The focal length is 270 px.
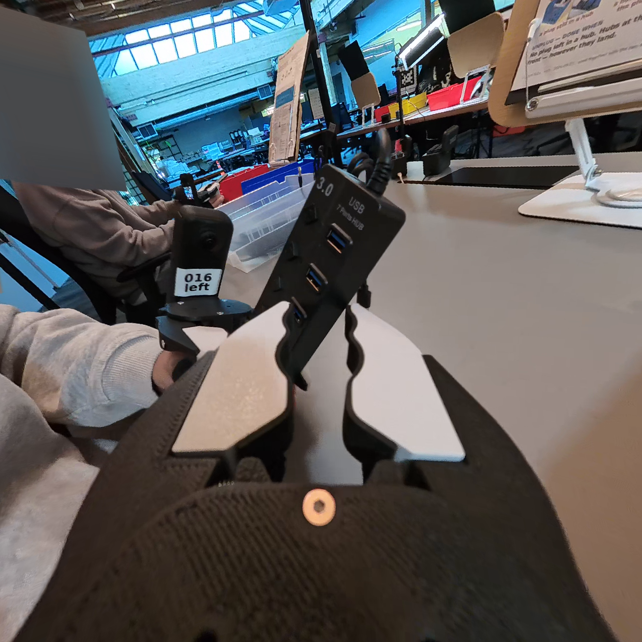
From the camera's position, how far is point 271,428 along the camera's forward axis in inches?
2.72

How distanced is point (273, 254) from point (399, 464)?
555 millimetres

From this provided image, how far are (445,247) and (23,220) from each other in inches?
47.23

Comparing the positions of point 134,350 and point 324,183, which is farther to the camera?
point 134,350

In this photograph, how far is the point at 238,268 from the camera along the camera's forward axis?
54.6cm

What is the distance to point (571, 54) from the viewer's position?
0.290m

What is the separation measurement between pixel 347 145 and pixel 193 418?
356.0 cm

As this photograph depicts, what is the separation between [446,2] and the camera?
4.791 feet

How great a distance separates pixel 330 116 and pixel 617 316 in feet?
5.743

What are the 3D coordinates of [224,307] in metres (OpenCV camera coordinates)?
(-0.088, -0.012, 0.247)

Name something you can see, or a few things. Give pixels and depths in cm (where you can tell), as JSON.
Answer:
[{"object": "hub", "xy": [333, 257], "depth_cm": 12.6}, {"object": "seated person", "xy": [90, 229], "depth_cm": 84.0}, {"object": "clear plastic bin", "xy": [264, 215]}]

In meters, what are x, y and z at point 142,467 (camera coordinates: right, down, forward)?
(-0.040, 0.033, 0.060)

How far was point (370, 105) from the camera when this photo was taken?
2.442 m

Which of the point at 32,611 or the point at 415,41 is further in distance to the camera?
the point at 415,41

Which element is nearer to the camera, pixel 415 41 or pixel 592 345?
pixel 592 345

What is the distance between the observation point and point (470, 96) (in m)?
1.849

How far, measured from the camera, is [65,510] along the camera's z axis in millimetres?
204

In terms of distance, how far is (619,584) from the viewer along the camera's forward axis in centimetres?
12.3
